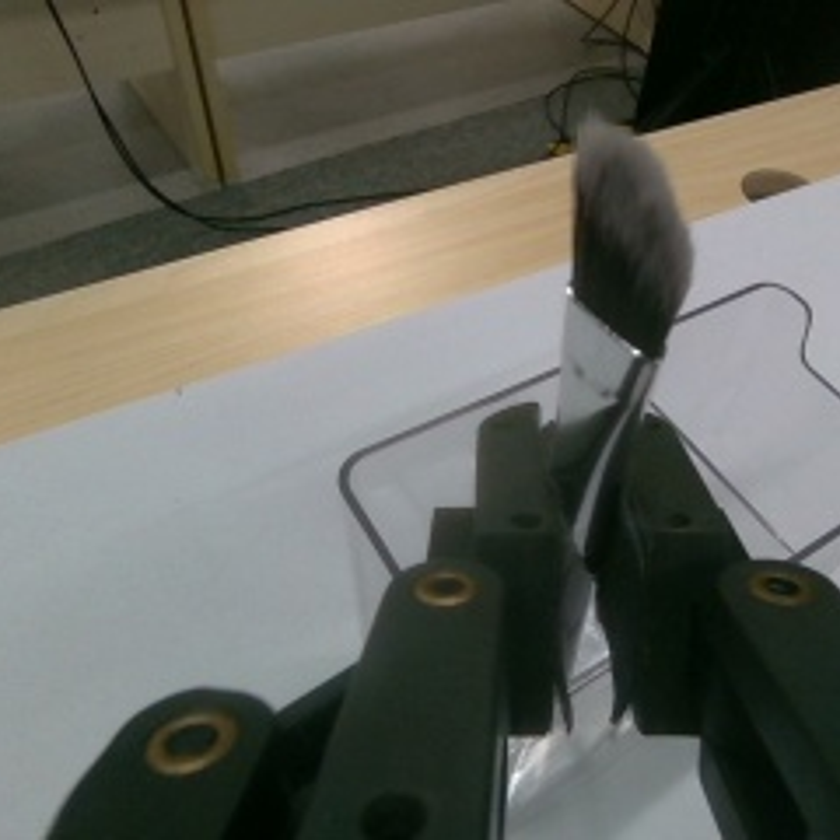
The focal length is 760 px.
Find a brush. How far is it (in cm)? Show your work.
Pixel: (635, 250)
Edge pixels: (564, 337), (662, 345)
Apparent span = √((662 − 564)² + (345 − 337)²) = 98 px
Actual span ≈ 1.0 cm
Depth = focal length × actual span / apparent span = 760 × 1.0 / 98 = 7.8 cm
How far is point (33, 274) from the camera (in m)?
1.28
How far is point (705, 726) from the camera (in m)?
0.08
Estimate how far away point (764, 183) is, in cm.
45.3
